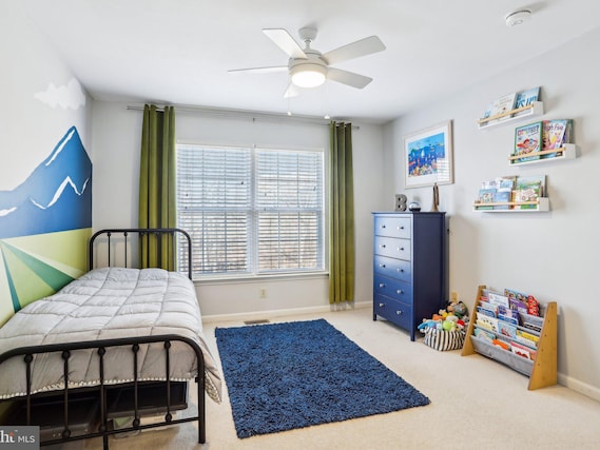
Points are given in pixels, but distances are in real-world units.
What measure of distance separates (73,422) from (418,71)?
3208 mm

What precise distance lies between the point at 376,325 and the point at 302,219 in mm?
1486

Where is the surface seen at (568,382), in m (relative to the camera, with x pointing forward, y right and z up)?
(2.39, 1.81, -1.06)

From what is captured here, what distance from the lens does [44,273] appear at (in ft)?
8.00

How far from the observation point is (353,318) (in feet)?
13.2

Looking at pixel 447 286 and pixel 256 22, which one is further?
pixel 447 286

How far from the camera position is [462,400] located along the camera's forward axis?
2210 mm

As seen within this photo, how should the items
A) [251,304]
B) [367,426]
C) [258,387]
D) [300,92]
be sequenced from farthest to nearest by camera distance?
[251,304], [300,92], [258,387], [367,426]

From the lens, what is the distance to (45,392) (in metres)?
1.58

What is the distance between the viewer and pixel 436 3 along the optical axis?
6.55 feet

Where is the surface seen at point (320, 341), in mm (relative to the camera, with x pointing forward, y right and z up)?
(3262, 184, -1068)

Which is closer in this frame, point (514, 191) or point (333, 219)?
point (514, 191)

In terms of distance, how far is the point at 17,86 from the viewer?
2.02 metres

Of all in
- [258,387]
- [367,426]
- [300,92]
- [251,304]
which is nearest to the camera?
[367,426]

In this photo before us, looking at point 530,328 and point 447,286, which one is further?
point 447,286

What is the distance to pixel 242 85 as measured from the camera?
10.6ft

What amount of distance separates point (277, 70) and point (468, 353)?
2.64 meters

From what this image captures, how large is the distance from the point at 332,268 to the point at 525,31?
289 cm

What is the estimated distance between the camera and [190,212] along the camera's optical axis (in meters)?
3.94

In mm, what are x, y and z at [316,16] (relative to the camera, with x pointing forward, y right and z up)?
(2118, 101, 1236)

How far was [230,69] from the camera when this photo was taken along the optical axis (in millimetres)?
2879

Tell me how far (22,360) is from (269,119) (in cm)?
328

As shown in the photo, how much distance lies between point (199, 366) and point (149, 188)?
2481 millimetres
